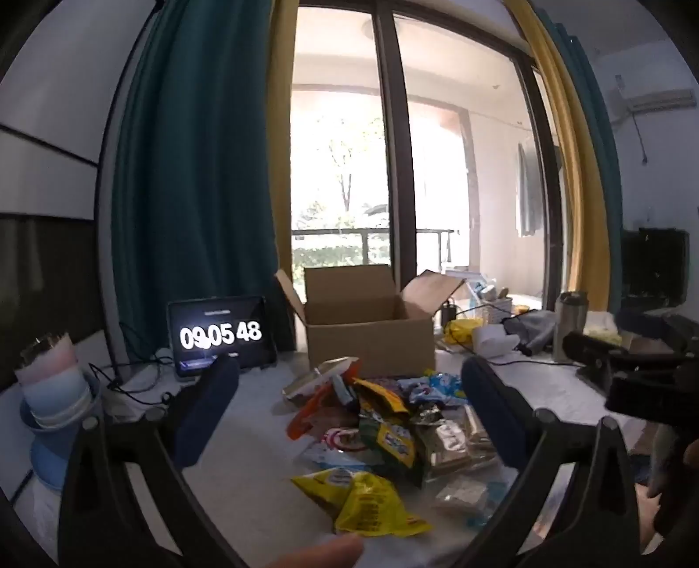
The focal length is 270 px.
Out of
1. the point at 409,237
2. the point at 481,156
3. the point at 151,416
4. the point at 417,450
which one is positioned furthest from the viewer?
the point at 481,156

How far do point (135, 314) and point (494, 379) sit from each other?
28.88 inches

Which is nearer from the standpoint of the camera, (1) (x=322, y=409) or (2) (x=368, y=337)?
(1) (x=322, y=409)

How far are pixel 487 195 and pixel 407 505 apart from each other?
2.573 m

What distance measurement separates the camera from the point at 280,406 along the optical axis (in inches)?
17.66

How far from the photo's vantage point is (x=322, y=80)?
0.731 meters

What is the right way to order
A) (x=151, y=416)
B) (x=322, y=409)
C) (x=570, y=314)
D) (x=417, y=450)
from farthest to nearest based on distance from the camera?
1. (x=570, y=314)
2. (x=322, y=409)
3. (x=417, y=450)
4. (x=151, y=416)

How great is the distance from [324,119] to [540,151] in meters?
1.038

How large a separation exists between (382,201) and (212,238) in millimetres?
549

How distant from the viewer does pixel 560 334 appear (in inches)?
18.88

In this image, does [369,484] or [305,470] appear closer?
[369,484]

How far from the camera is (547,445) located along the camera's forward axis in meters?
0.049

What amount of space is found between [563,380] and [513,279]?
7.265 feet

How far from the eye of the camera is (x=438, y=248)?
8.033 ft

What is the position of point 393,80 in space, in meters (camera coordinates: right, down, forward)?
(0.153, -0.703, 0.730)

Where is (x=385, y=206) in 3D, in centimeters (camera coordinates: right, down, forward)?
(12.0, -25.8, 87.4)

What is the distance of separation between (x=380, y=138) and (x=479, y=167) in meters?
1.866

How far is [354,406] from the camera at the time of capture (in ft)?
1.117

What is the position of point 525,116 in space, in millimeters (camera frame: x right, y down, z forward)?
(972, -921, 1029)

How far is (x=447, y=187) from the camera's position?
2270 millimetres

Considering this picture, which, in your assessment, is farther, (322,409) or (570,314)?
(570,314)

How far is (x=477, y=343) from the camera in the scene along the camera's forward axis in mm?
579

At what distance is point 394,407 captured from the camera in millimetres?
315
